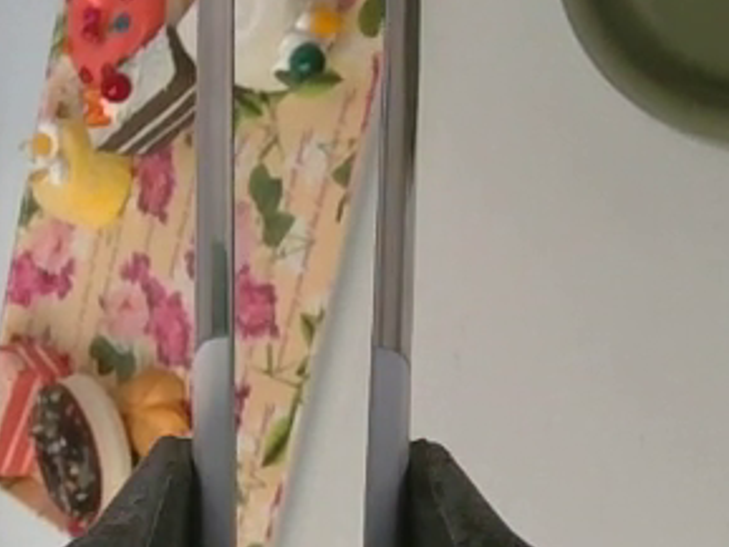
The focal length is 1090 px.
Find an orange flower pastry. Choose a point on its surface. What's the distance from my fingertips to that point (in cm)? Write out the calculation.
Where the fingertips would meet: pixel (307, 459), depth: about 14.9 cm
Orange flower pastry: pixel (76, 177), depth: about 51.0 cm
Ahead = object depth - fingertip depth = 51.0 - 14.9 = 36.1 cm
Right of the fingertips: about -11.2 cm
Down from the fingertips: about -9.1 cm
Straight-line distance = sqrt(ahead^2 + right^2 + down^2) = sqrt(36.1^2 + (-11.2)^2 + (-9.1)^2) = 38.9 cm
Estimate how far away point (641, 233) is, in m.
0.362
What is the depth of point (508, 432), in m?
0.394
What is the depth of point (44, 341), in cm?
56.9
